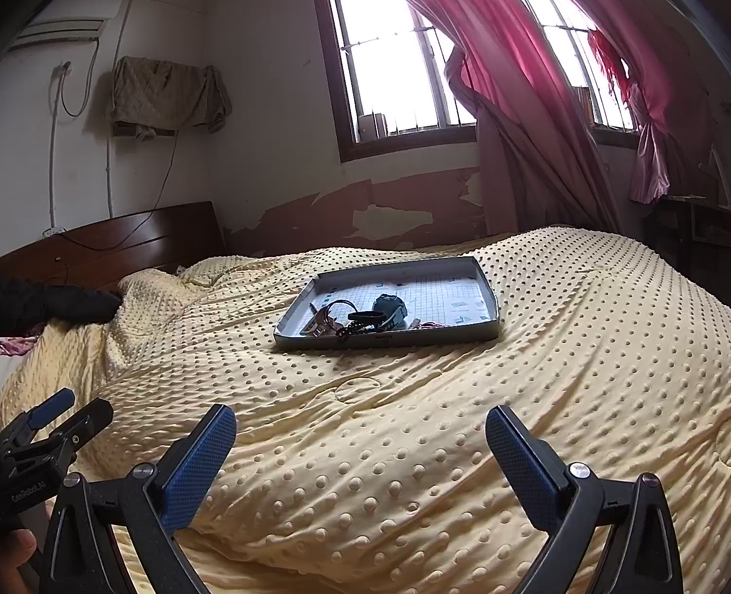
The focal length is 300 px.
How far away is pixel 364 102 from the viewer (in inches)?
51.48

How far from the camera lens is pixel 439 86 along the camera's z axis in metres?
1.165

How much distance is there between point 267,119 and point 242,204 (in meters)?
0.519

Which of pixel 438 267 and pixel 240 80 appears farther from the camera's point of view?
pixel 240 80

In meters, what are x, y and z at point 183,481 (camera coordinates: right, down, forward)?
(-0.053, 0.052, 0.062)

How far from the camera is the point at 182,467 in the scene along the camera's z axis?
63 millimetres

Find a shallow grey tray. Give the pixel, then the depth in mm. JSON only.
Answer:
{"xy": [492, 300], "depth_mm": 445}

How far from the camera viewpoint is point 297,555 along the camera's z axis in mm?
159

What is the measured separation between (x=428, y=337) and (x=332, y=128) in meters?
1.287

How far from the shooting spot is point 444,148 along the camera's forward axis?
1162 millimetres

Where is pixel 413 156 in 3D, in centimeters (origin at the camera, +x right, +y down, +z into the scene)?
(21.6, -63.4, 122.0)

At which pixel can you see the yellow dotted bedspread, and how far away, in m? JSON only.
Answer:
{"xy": [583, 349], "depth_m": 0.276}

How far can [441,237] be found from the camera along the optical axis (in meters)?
1.289

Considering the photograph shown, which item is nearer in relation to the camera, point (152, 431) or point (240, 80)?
point (152, 431)

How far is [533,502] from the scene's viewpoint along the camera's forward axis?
0.200 ft

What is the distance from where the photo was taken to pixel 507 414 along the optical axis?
0.304ft

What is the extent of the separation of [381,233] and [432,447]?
4.077 feet

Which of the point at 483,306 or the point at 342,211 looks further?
the point at 342,211

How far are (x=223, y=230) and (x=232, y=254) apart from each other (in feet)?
0.550
